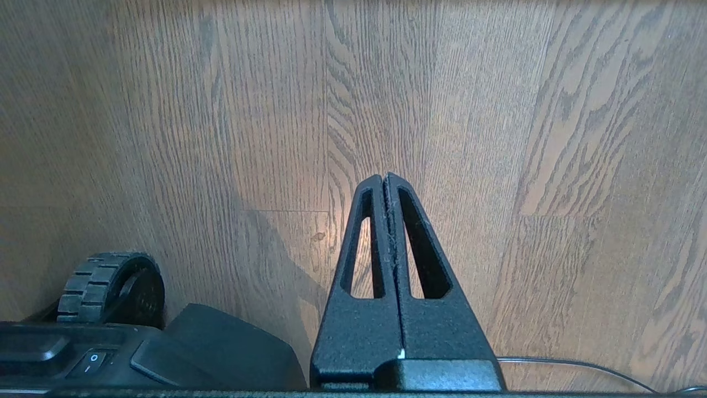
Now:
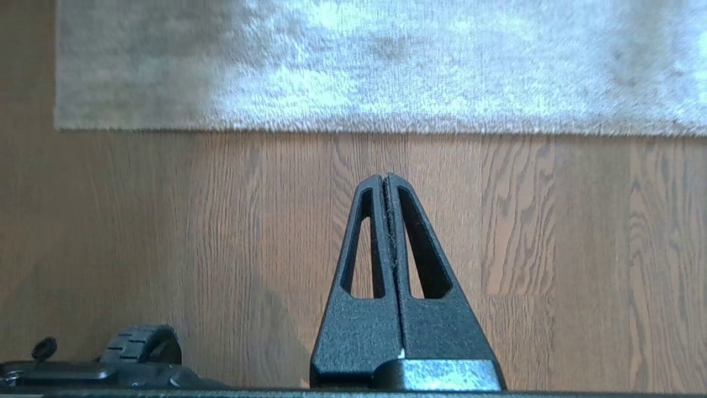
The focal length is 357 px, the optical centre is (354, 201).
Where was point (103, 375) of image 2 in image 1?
[49, 355]
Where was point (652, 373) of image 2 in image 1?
[685, 295]
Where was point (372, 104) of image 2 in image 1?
out of view
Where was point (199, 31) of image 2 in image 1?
out of view
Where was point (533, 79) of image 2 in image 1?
out of view
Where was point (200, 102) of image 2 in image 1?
out of view
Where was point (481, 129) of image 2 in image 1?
out of view
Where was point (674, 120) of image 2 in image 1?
out of view
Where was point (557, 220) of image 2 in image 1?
[635, 125]
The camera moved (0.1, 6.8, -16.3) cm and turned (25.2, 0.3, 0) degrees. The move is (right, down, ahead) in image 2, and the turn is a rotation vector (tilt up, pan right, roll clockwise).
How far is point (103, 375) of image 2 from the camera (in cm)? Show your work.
Match in image 1: (49, 355)
Lens distortion: small
With the camera's turn undone = (49, 355) rotated by (-25.2, -0.3, 0) degrees = (-74, 607)
Parallax in y = 607 - 375 = 232 px
Pixels from centre = 607 - 201 = 406 px
Depth = (focal length * move down - pixels from centre * move ahead) / parallax = (357 * 6.8 - 406 * (-16.3)) / 232 = (2427.6 - (-6617.8)) / 232 = 9045.4 / 232 = 39.0 cm
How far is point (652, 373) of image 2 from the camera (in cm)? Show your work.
Match in image 1: (685, 295)
Lens distortion: small
With the camera's turn undone = (685, 295) rotated by (-25.2, -0.3, 0) degrees = (767, 499)
Parallax in y = 499 - 373 = 126 px
Pixels from centre = 499 - 201 = 298 px
Depth = (focal length * move down - pixels from centre * move ahead) / parallax = (357 * 6.8 - 298 * (-16.3)) / 126 = (2427.6 - (-4857.4)) / 126 = 7285 / 126 = 57.8 cm
